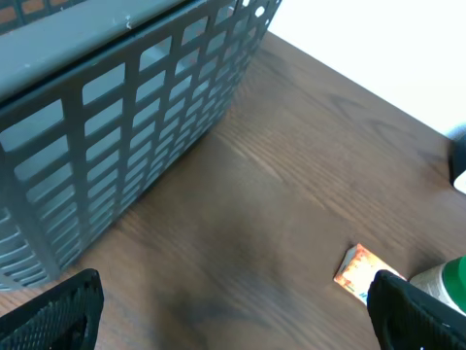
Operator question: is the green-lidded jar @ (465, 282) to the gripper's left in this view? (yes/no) No.
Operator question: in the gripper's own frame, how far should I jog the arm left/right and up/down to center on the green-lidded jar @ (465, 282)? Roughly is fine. 0.24 meters to the right, 0.17 meters down.
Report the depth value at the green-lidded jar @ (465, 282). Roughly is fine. 0.33 meters.
